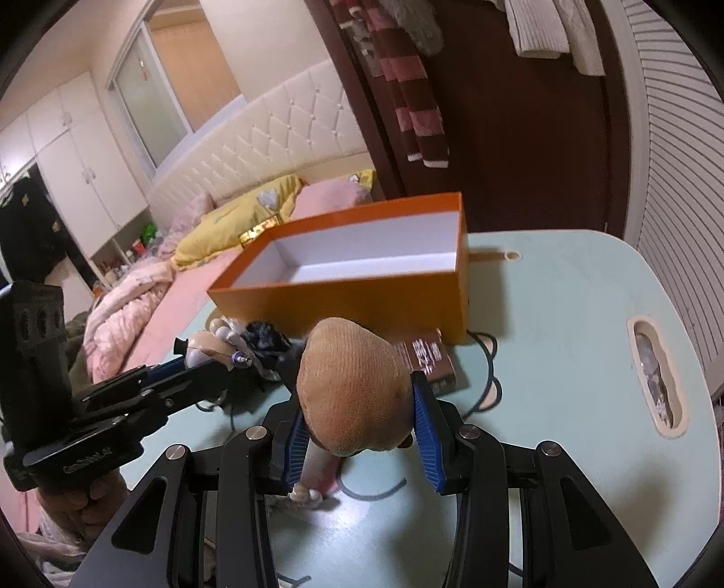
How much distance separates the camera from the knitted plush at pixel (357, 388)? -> ~8.6 cm
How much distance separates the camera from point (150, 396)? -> ~9.7 cm
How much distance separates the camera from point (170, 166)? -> ~121.8 cm
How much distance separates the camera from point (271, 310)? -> ~24.2 cm
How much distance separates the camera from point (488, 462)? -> ~5.8 cm
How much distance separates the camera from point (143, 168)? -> ~132.7 cm
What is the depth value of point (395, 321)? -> ~20.3 cm
